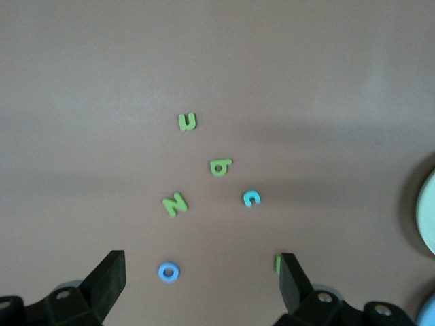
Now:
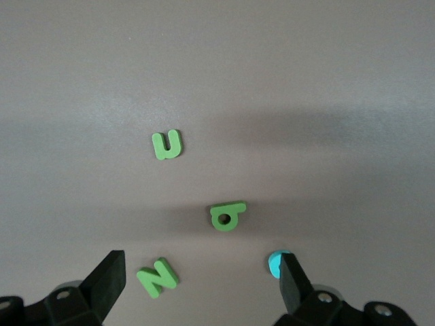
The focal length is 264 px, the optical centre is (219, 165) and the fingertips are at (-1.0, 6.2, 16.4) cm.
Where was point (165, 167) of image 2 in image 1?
[185, 135]
